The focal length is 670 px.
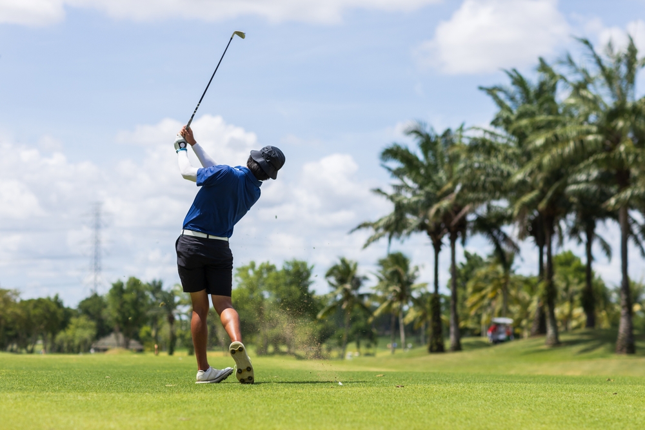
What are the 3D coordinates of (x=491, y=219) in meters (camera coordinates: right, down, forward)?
(9.19, 0.25, 36.62)

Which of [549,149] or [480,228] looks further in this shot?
[480,228]

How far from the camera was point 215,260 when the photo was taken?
20.2 ft

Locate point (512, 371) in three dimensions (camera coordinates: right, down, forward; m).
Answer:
(7.04, 5.81, 24.92)

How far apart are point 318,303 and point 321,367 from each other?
0.76 meters

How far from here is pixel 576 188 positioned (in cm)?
3105

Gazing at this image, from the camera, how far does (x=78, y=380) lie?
21.3 ft

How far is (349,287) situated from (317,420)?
64.0 m

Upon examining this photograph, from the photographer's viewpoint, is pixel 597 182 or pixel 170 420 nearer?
pixel 170 420

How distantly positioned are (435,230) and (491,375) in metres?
26.7

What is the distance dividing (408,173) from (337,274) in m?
33.6

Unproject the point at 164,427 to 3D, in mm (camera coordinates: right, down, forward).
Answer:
(-865, 1168, 3689)

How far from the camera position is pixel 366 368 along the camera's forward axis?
20.1 m

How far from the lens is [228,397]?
477 cm

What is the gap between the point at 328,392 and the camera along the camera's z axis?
5230 millimetres

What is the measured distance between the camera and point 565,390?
19.5ft

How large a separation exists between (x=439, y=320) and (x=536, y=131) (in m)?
12.4

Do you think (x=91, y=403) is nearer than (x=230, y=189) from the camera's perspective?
Yes

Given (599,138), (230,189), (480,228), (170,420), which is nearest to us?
(170,420)

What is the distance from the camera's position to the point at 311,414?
420 cm

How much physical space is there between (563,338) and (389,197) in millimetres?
11260

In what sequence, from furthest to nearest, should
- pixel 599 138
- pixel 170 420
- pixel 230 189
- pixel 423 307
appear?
pixel 423 307 → pixel 599 138 → pixel 230 189 → pixel 170 420

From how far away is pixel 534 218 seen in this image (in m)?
35.7
